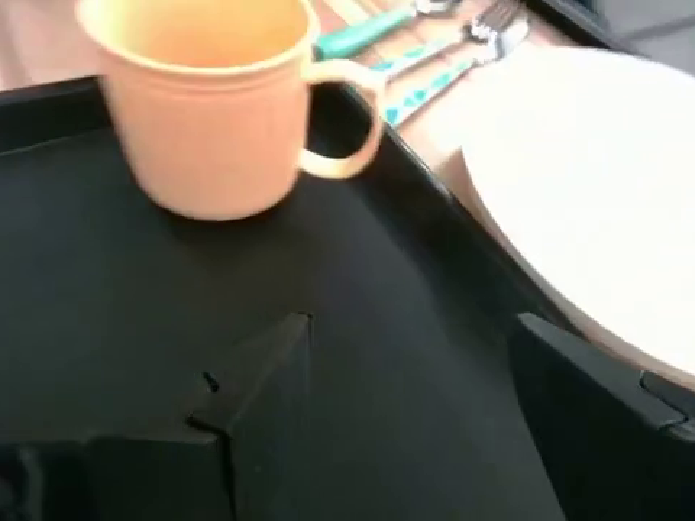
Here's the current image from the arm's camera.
Relative to the hand, does the mug fall on the left or right? -> left
how much up/down does the arm need to go, in the end effector's frame, to face the mug straight on
A rough figure will do. -> up: 5 centimetres
Check the distance from my fingertips to the plate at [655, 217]. A rough figure will do. -> around 25 centimetres
the depth at the mug? A rough figure will do. -> around 17 centimetres
